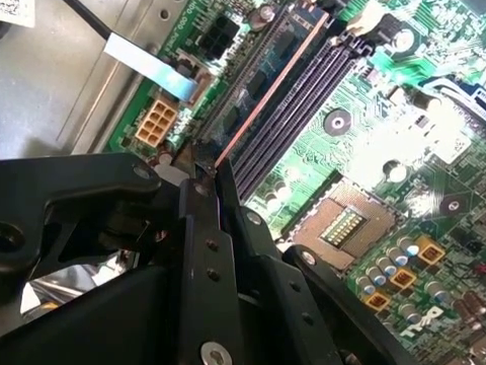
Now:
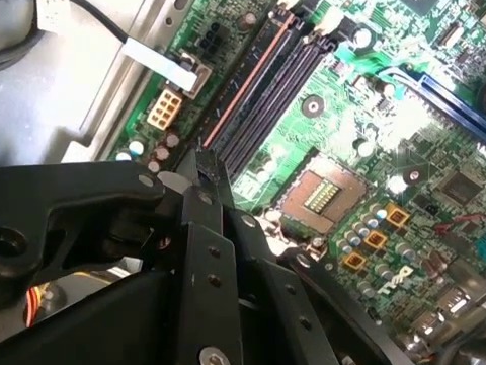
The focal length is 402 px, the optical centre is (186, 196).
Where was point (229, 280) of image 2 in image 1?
on the gripper
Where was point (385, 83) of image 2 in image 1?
[428, 97]
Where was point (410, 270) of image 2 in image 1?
[440, 311]
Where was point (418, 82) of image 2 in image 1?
[471, 97]
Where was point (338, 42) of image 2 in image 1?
[376, 44]
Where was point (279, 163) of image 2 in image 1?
[294, 188]
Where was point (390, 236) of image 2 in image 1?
[419, 274]
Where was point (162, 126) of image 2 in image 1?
[153, 142]
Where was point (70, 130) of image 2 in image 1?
[45, 141]
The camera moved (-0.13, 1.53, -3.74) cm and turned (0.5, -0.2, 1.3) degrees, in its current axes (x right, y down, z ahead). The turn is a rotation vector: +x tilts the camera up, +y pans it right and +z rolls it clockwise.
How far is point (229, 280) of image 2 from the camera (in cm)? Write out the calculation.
Same point in image 1: it moves with the camera, so can't triangulate
Depth ≈ 8.6 cm
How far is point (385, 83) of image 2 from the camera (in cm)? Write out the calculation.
Same point in image 1: (428, 97)
Lens distortion: small
With the camera's turn undone = (428, 97) rotated by (-0.5, 0.2, -1.3) degrees = (427, 95)
Disparity in x = 427 - 385 = 42 px
Pixels from centre = 427 - 186 = 241 px
Depth = (focal length * move right - pixels from centre * move ahead) / disparity = (402 * (-0.13) - 241 * (-3.74)) / 42 = (-52.26 - (-901.34)) / 42 = 849.08 / 42 = 20.2 cm
